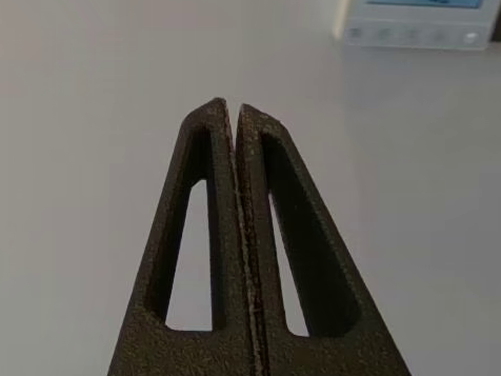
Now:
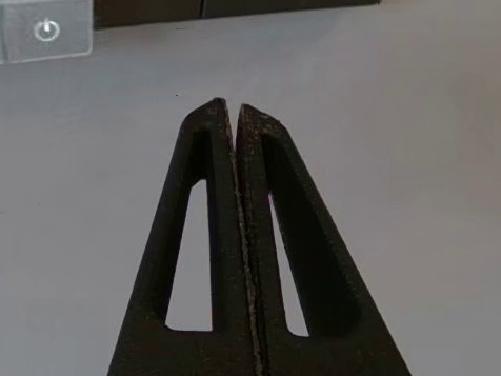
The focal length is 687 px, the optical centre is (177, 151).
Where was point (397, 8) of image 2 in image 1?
out of view
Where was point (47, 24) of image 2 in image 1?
[472, 35]
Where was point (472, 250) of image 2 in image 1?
out of view
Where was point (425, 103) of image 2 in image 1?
out of view
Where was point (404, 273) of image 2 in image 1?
out of view
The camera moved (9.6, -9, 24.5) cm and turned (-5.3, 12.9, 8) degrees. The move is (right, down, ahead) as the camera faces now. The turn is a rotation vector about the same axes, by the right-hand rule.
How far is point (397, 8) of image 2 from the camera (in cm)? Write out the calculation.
In image 1: out of view, so can't triangulate
Depth ≈ 21.6 cm
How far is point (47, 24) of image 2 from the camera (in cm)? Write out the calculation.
In image 1: (472, 35)
Lens distortion: small
Corrected for the turn = (472, 35) rotated by (5.3, -12.9, -8) degrees = (285, -50)
Shift in x = 285 − 47 = 238 px
Pixels from centre = 285 − 177 = 108 px
Depth = (focal length × move right − pixels from centre × move ahead) ÷ shift = (687 × 9.6 − 108 × 24.5) ÷ 238 = (6595.2 − 2646) ÷ 238 = 3949.2 ÷ 238 = 16.6 cm
